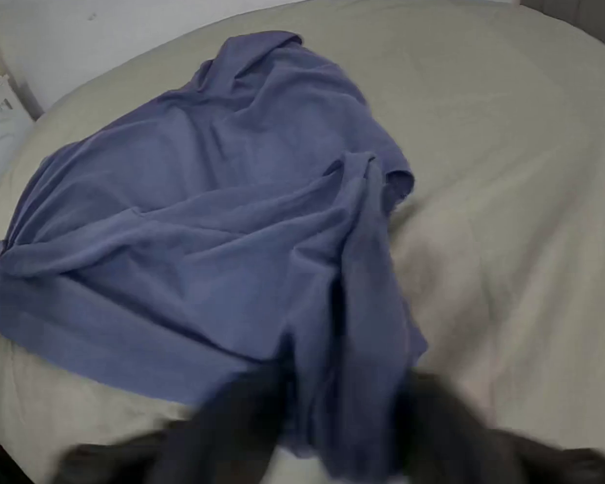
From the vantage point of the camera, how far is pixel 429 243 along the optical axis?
154 millimetres

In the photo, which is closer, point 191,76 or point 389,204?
point 389,204

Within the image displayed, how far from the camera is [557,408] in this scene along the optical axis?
87 mm

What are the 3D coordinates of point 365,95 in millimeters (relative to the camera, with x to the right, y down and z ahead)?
(59, -145, 244)

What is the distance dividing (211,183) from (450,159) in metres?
0.215

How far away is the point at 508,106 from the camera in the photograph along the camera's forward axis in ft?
0.650

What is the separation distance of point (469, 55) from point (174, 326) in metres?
0.451

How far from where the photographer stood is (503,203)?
153 mm

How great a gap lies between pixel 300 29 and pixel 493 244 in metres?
0.503

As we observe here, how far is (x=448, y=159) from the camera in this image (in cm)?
18.2

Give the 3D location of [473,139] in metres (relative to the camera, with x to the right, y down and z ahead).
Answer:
(0.137, -0.085, 0.186)

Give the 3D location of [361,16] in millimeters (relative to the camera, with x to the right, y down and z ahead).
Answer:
(98, -440, 414)

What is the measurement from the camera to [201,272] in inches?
8.57

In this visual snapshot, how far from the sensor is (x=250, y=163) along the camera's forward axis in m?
0.259

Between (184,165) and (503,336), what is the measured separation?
1.021ft

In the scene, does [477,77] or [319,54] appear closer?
[477,77]

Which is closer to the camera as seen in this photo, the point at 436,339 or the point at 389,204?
the point at 436,339

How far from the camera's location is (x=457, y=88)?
0.740ft

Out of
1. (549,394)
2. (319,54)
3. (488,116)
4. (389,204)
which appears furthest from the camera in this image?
(319,54)

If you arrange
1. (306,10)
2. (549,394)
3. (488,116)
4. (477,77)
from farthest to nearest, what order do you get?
(306,10), (477,77), (488,116), (549,394)

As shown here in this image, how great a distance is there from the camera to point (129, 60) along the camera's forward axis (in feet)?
2.672

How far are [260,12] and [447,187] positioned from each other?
837 mm

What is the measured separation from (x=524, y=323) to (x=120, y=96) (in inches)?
28.66
